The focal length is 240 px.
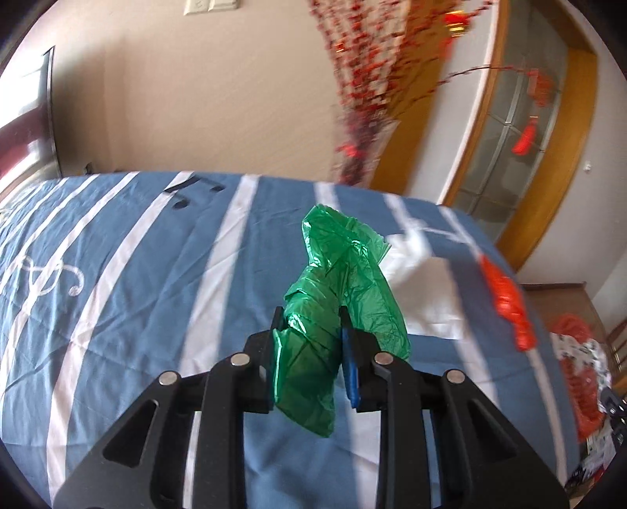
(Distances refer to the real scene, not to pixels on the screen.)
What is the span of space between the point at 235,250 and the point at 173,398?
225mm

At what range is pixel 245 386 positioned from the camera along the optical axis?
67mm

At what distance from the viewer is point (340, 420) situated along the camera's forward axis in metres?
0.150

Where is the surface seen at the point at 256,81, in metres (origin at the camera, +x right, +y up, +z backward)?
(-0.170, 0.543, -0.588)

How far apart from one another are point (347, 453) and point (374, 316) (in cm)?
11.2

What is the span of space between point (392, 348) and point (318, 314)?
0.153ft

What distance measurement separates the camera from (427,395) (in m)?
0.062

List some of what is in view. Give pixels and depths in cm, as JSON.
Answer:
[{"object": "blue striped cloth", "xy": [118, 274], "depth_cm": 20.6}]

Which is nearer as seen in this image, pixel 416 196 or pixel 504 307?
pixel 504 307

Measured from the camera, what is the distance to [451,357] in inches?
7.95

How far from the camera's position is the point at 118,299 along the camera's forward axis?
186 mm

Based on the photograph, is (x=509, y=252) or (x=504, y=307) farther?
(x=509, y=252)

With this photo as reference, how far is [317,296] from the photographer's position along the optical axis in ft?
0.365

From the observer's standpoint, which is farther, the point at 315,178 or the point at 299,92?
the point at 315,178

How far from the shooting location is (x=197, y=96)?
0.593m

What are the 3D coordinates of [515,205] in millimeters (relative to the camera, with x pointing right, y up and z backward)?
(1498, 372, -1268)

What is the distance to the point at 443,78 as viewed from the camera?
0.561 m

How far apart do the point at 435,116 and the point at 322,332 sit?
2.933ft
